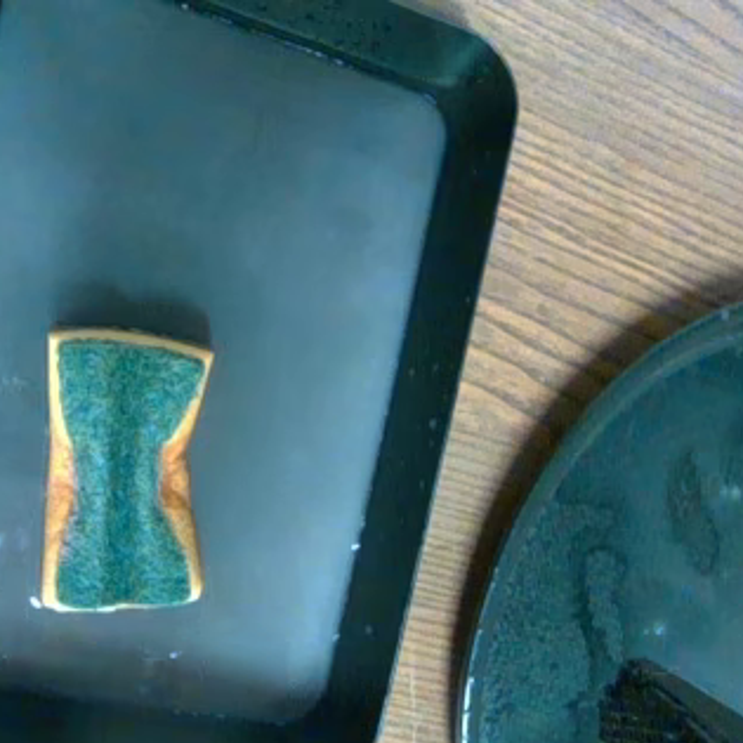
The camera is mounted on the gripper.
Input: To pick up the sponge, how wide is it across? Roughly is fine. Tell me briefly.
Output: It measures about 45 millimeters.
Input: The sponge — depth? Roughly is fine. Tell me briefly.
Output: Maybe 248 millimeters.
Input: Looking at this picture, how long is the sponge? Roughly is fine. Tell me briefly.
Output: It measures roughly 90 millimeters.
